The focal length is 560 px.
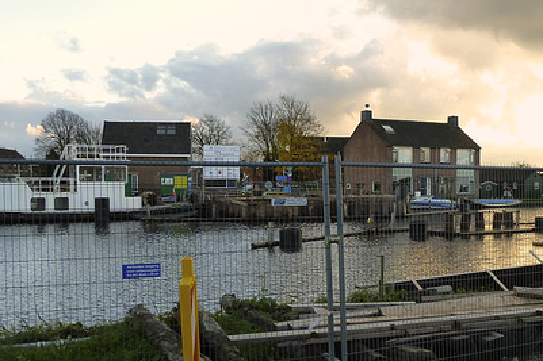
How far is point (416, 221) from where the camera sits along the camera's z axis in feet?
18.6

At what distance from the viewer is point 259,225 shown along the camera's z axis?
4.93 meters

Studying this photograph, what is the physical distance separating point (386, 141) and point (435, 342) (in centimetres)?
5736

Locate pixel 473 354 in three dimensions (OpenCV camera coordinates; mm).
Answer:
(2260, 1957, 6009)

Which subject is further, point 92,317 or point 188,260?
point 92,317

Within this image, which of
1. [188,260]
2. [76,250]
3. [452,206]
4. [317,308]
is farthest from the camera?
[317,308]

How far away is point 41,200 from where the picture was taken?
5.52 meters

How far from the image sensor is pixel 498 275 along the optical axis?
30.2 ft

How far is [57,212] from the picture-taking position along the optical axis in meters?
4.39

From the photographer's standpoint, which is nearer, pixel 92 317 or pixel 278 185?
pixel 278 185

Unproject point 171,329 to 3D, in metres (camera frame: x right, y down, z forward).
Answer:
(-1.20, 1.79, 6.77)

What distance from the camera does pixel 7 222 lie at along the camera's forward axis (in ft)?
14.6

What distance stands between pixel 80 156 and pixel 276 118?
2485 centimetres

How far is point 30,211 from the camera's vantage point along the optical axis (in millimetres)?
4560

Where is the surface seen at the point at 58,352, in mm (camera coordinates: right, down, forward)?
(-2364, 1928, 6384)

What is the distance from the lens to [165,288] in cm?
562

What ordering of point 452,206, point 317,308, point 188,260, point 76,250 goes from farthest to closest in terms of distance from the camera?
point 317,308 → point 452,206 → point 76,250 → point 188,260

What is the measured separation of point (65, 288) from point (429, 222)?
3.78 metres

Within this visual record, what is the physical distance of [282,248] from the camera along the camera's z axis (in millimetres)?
4990

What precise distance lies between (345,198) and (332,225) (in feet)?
1.24

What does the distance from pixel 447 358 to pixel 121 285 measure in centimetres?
350

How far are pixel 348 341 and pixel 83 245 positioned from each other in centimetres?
270
